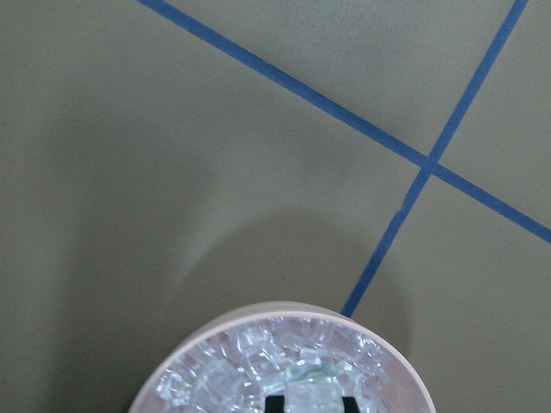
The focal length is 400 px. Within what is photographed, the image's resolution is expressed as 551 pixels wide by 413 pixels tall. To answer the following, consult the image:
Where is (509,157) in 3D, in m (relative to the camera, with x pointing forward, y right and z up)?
(0.337, 0.197, 0.041)

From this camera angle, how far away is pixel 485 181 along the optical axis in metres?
0.338

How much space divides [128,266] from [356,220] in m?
0.188

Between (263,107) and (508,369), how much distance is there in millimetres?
320

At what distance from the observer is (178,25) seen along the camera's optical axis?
0.300 m

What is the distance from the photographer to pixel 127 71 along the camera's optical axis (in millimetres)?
300

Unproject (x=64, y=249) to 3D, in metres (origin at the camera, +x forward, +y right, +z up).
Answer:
(0.310, -0.166, -0.034)

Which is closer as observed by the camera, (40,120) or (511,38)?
(40,120)

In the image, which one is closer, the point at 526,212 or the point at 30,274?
the point at 30,274

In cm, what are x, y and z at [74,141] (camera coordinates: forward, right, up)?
(30.2, -15.3, 4.8)

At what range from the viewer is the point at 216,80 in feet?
1.008

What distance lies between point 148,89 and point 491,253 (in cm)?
31.5

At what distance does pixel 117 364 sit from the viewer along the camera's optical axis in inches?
12.79

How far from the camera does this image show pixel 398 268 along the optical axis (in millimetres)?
339

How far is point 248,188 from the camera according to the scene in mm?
319

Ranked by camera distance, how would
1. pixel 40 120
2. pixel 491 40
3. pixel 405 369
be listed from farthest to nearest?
pixel 491 40
pixel 40 120
pixel 405 369

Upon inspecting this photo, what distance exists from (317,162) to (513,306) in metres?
0.220

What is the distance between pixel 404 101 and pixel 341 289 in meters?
0.163

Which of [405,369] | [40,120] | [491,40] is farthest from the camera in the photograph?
[491,40]

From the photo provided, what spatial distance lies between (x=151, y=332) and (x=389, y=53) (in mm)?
296

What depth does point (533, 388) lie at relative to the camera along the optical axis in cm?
36.5

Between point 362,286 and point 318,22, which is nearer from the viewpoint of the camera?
point 318,22

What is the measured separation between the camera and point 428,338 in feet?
1.144
